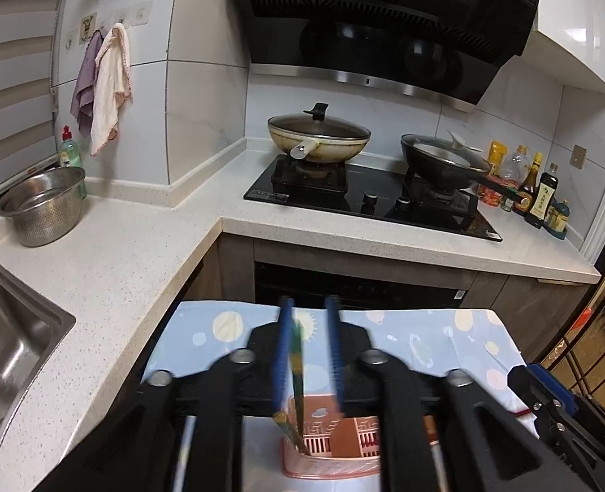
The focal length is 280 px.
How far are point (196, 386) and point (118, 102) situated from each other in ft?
2.259

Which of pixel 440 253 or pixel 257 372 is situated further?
pixel 440 253

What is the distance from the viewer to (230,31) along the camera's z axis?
660 mm

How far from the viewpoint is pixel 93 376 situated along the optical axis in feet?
0.819

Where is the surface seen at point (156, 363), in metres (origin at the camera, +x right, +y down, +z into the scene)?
(-0.222, 0.181, 0.350)

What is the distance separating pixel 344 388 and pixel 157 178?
26.52 inches

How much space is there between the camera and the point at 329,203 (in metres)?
0.727

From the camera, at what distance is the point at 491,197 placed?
0.896 meters

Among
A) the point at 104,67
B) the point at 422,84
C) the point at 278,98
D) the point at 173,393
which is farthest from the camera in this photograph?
the point at 278,98

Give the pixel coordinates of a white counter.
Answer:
(121,263)

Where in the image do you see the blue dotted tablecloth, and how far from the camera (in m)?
(420, 339), 0.446 m

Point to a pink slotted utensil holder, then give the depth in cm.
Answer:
[330, 445], 28.7 cm

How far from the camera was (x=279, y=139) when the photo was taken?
2.424 ft

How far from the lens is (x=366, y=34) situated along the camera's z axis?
68.2cm

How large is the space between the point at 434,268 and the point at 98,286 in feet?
2.383

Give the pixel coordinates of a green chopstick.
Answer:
[296, 370]

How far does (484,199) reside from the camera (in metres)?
0.924

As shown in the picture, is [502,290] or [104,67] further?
[502,290]

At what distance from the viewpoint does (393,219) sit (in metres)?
0.691

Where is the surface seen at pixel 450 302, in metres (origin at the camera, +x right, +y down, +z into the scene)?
(0.419, 0.166, 0.696)

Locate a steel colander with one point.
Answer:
(42, 205)

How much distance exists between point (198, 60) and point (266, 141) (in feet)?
1.780
